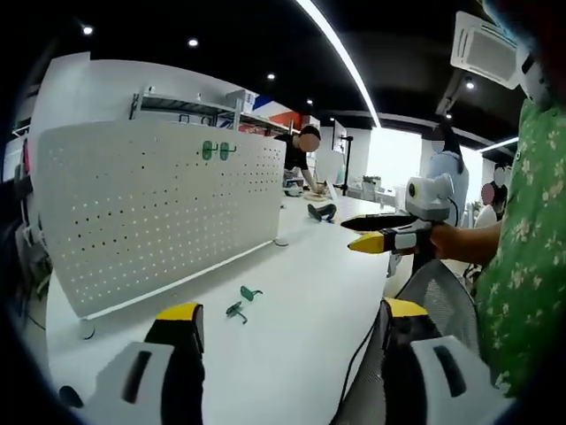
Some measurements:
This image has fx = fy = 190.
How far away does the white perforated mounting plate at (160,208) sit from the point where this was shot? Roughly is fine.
32cm
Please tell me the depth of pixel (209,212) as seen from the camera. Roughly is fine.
43cm
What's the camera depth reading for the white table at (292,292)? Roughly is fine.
43cm
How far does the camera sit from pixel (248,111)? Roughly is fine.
272cm
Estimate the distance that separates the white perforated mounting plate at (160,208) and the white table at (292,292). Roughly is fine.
35cm
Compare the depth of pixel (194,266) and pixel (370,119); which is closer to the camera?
Pixel (194,266)
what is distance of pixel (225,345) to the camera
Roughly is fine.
25cm
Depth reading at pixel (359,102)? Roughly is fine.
401cm
